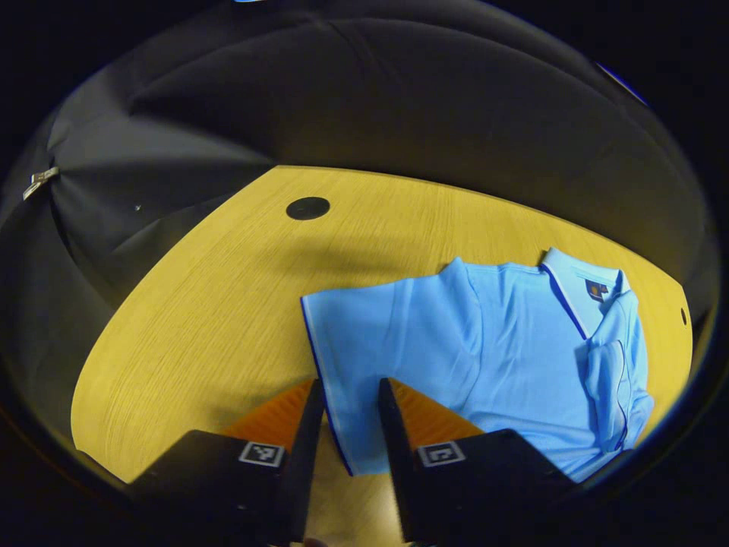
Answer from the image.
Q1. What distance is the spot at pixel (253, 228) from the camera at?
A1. About 24.6 cm.

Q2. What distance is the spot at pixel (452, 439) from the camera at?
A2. About 7.4 cm.

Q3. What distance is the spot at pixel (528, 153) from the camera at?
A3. About 21.6 cm.

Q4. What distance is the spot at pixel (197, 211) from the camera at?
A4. About 35.5 cm.

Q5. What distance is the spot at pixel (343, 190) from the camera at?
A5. About 30.3 cm.

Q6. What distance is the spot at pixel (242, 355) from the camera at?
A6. About 14.7 cm.

